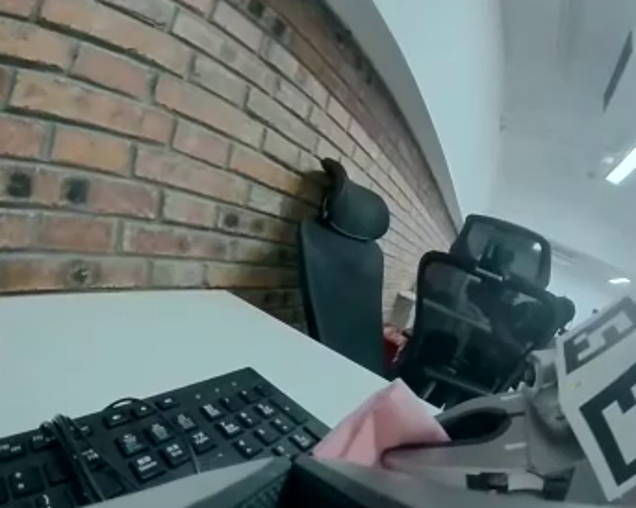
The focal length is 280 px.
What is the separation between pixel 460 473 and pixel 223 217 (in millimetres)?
539

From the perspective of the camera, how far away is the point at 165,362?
0.246 metres

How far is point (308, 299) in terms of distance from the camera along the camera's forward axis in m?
0.539

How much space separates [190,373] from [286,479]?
20.3cm

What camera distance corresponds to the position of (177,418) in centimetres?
14.5

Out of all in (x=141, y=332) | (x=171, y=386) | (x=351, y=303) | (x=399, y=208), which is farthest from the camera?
(x=399, y=208)

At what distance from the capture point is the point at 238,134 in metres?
0.525

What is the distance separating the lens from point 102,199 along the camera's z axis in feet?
1.137

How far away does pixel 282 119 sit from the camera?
0.608m

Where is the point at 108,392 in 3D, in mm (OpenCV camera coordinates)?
(-173, 107, 172)

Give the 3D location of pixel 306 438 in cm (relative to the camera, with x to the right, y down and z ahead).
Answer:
(-0.6, 13.3, 17.3)

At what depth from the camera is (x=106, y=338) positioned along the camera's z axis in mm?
246

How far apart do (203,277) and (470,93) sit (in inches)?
60.14

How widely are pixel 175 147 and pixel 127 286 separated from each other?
0.244 m

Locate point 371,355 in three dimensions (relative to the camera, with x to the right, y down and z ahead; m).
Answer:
(0.156, 0.278, 0.744)

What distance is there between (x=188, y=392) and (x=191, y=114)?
44.3 centimetres

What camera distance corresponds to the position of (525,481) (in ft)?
0.335

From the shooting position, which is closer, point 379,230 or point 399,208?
point 379,230

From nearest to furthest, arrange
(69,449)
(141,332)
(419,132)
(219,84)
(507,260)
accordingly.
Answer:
(69,449), (141,332), (219,84), (507,260), (419,132)

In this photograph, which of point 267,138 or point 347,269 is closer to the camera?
point 267,138

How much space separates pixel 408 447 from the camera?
159 millimetres

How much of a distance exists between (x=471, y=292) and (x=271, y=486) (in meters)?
0.994

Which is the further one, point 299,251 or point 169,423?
point 299,251
